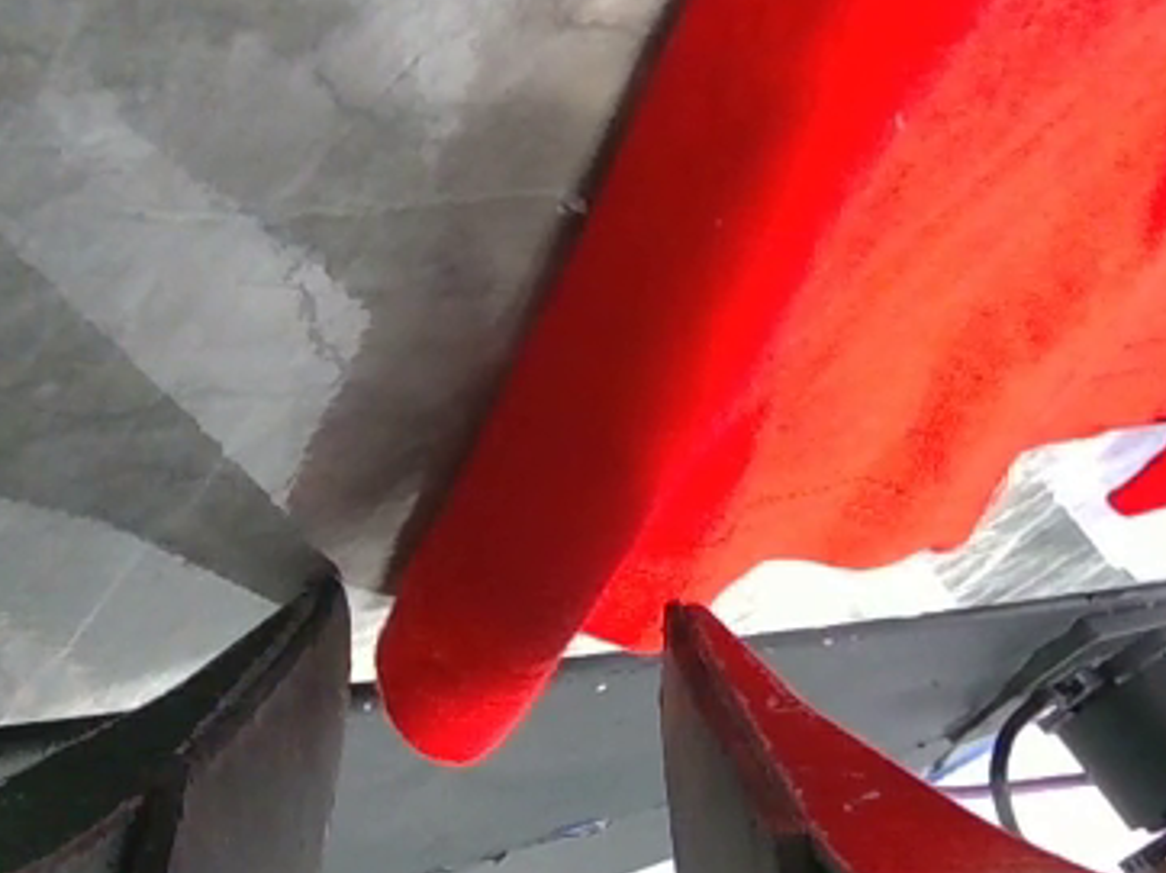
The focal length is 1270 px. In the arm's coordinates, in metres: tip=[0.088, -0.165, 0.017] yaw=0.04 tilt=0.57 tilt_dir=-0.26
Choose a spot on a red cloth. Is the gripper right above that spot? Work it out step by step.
Red cloth: pixel (1125, 46)
Where the gripper would land: (502, 621)
Gap right in the image ~ 0.081 m
Gap up in the image ~ 0.046 m
Image right, in the arm's axes = (cos(yaw), sin(yaw)) = (cos(0.04), sin(0.04)) = (0.999, 0.040)
Image up, in the arm's axes = (-sin(yaw), cos(yaw)) = (-0.040, 0.999)
Move = gap right * image right + gap up * image up = 0.081 * (0.999, 0.040) + 0.046 * (-0.040, 0.999) = (0.079, 0.049) m
Goal = tip + move = (0.088, -0.165) + (0.079, 0.049) = (0.167, -0.116) m
Distance to move = sqrt(0.079**2 + 0.049**2) = 0.093 m
Lined up (within 0.02 m)? 0.093 >= 0.02, so no
